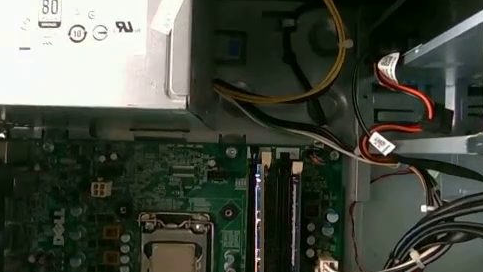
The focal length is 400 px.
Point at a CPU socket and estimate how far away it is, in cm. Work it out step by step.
Position in the image: (176, 238)
Opposite edges: (141, 261), (209, 261)
Apparent size = 209 - 141 = 68 px
Physical size ≈ 4.7 cm
Depth = focal length · physical size / apparent size = 400 · 4.7 / 68 = 27.6 cm
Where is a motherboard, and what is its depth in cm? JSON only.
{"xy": [134, 227], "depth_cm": 28.2}
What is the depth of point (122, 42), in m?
0.142
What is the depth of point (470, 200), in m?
0.215
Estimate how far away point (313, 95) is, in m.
0.254
